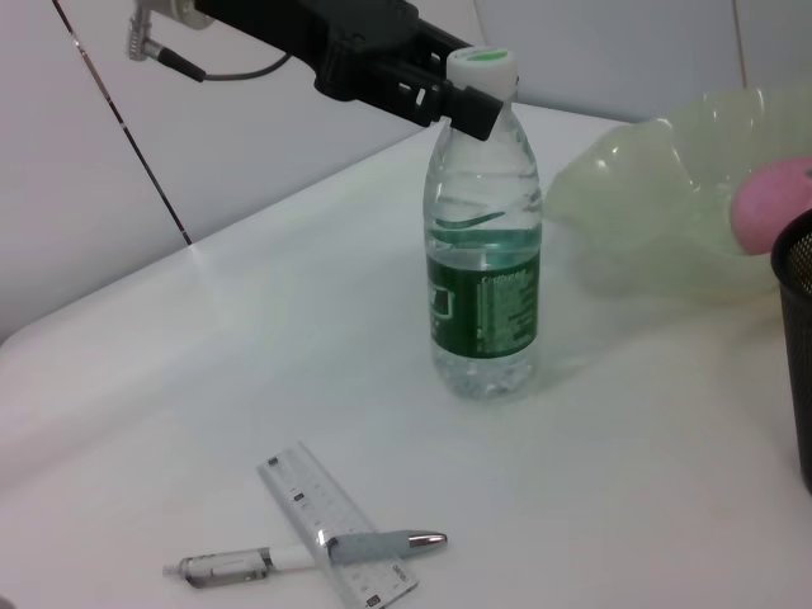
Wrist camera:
If the ruler at (x=336, y=520) and the cap at (x=478, y=65) are sorted by x with reverse=True, which ends up last, the ruler at (x=336, y=520) or the cap at (x=478, y=65)?
Answer:
the ruler
Reading the image from its top edge downward, does the ruler at (x=336, y=520) come before the cap at (x=478, y=65)?
Answer:
no
Which way should a wrist camera swing, right or left, to re-center its view from the ruler at (x=336, y=520) to the cap at (x=478, y=65)?
Answer:
right
